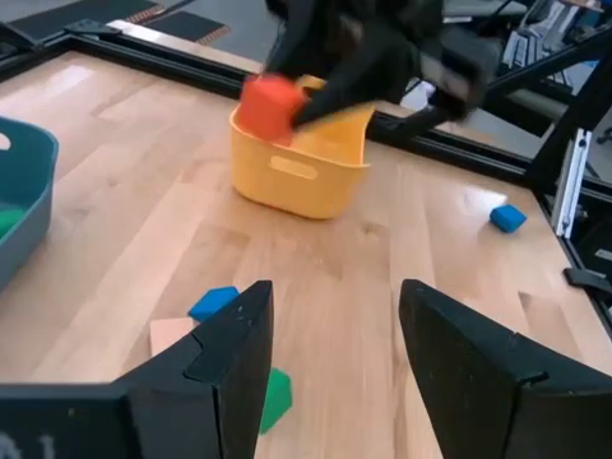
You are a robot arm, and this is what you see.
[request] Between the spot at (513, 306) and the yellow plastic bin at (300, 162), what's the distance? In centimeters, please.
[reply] about 25.2cm
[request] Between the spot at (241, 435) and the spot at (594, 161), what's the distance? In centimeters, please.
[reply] about 393.3cm
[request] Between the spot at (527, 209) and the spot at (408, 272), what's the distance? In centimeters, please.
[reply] about 27.4cm
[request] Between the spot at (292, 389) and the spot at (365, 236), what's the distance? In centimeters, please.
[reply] about 19.5cm
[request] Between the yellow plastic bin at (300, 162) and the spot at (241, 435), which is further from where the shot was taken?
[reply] the yellow plastic bin at (300, 162)
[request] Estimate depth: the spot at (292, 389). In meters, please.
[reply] about 0.281m
